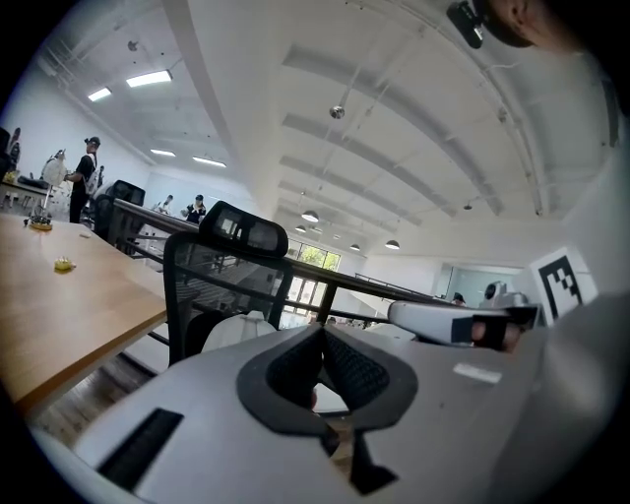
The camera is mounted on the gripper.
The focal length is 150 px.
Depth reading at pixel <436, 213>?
around 4.01 m

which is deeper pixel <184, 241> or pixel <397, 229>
pixel <397, 229>

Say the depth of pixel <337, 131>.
around 2.65 m

